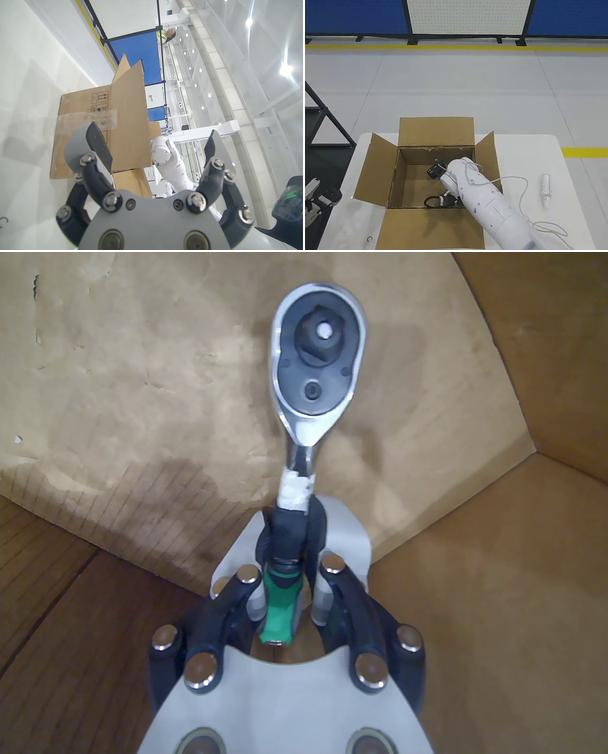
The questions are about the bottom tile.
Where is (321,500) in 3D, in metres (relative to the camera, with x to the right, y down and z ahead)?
(0.012, 0.001, 0.112)

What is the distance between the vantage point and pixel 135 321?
0.279 feet

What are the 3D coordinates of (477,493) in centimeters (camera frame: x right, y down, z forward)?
(11.4, -0.3, 14.0)

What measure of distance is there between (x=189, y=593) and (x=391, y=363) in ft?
0.658

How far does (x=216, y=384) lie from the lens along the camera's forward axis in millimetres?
101

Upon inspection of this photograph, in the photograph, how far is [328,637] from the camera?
0.269 ft

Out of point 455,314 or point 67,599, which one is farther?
point 67,599

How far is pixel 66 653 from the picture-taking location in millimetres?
109

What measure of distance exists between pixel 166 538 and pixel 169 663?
0.101 metres

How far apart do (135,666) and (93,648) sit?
0.086 ft

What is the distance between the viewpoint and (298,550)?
11.2 cm

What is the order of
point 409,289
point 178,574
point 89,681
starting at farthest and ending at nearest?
point 178,574, point 89,681, point 409,289

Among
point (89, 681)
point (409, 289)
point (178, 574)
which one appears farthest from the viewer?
point (178, 574)

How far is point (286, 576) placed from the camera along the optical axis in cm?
11.3

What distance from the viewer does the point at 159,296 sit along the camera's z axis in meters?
0.081

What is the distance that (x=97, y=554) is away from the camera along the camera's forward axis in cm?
14.7

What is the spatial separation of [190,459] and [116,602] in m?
0.106

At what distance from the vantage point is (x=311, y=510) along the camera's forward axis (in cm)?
11.3

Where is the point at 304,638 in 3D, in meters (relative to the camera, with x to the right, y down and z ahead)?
(0.005, 0.107, 0.175)

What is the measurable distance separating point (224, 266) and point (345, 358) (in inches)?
2.19

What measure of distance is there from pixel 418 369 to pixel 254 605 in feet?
0.396

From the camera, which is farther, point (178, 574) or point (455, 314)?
point (178, 574)
